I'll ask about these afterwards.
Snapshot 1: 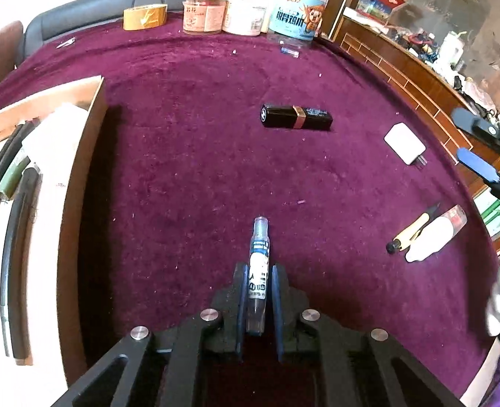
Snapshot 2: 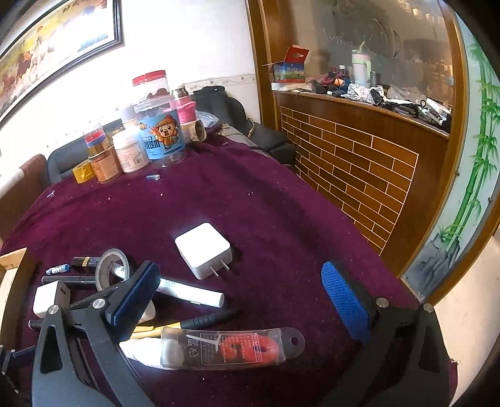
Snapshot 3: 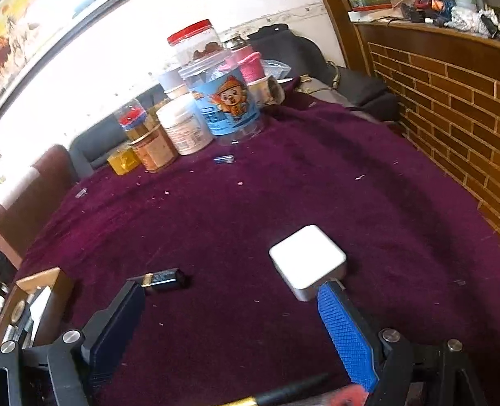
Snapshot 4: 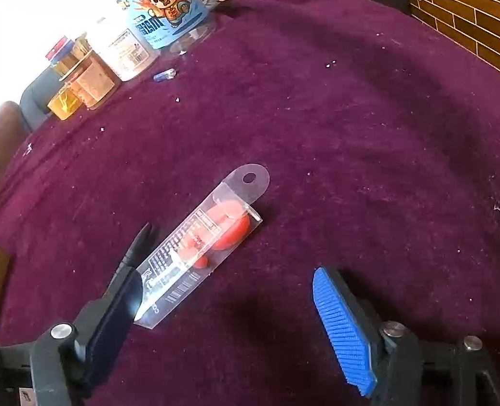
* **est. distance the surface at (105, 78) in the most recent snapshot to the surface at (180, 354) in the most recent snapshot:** 44 cm
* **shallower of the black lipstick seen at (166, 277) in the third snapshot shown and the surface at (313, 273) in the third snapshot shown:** the surface at (313, 273) in the third snapshot shown
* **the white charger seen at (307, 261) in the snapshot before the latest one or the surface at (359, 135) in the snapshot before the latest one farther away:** the surface at (359, 135) in the snapshot before the latest one
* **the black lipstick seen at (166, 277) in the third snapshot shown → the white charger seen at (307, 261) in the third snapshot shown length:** 14 cm
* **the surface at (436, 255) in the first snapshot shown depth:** 17 cm
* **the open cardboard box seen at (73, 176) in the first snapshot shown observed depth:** 10 cm
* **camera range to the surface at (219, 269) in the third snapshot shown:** 24 cm
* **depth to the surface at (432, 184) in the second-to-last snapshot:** 20 cm
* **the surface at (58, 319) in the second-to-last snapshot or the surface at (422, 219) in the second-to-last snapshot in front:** the surface at (422, 219) in the second-to-last snapshot
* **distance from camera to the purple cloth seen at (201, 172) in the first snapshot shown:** 16 cm
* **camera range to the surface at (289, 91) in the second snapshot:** 96 cm
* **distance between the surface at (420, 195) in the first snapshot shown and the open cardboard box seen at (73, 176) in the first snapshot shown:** 32 cm
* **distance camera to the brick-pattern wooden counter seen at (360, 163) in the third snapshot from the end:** 68 cm
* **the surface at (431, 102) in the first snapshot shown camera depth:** 64 cm
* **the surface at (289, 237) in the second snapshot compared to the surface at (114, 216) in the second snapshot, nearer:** the surface at (289, 237) in the second snapshot
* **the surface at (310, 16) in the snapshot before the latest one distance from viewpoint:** 131 cm
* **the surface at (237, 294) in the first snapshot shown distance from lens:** 8 cm
